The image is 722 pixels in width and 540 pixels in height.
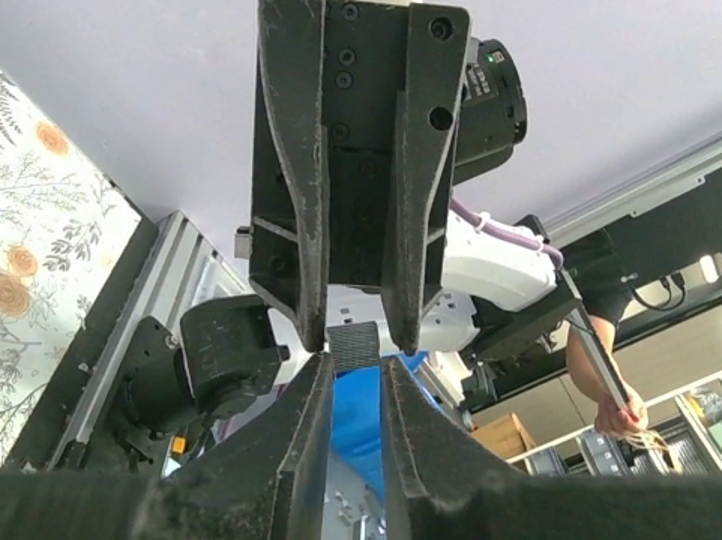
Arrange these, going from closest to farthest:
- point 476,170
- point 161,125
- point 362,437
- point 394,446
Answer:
point 394,446
point 476,170
point 161,125
point 362,437

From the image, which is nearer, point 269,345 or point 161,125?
point 269,345

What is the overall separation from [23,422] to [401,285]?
375mm

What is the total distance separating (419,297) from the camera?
156 mm

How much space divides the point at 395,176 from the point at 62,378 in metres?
0.40

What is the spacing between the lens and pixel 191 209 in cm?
77.3

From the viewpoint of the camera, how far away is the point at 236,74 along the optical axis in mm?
683

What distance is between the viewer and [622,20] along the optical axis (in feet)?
2.16

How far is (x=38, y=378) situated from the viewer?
445 mm

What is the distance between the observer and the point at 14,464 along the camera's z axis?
397mm

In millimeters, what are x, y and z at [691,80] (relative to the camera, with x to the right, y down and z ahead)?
(402, -231, 707)

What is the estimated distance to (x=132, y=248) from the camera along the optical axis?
2.127ft

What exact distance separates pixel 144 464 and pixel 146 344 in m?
0.12

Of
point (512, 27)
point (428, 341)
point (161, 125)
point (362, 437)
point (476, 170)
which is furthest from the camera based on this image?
point (362, 437)

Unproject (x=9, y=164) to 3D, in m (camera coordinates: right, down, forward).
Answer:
(-0.321, -0.097, 0.535)

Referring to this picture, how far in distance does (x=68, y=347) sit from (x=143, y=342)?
0.271 feet

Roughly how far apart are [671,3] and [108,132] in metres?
0.67

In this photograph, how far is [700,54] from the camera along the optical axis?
69.0 cm

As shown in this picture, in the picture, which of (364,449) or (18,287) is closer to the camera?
(18,287)

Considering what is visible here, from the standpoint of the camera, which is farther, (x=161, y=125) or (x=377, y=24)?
(x=161, y=125)

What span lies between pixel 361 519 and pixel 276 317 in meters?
0.42

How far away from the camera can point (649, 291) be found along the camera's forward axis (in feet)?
3.48

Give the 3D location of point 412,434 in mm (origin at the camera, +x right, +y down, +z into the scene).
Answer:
(8, 26, 90)
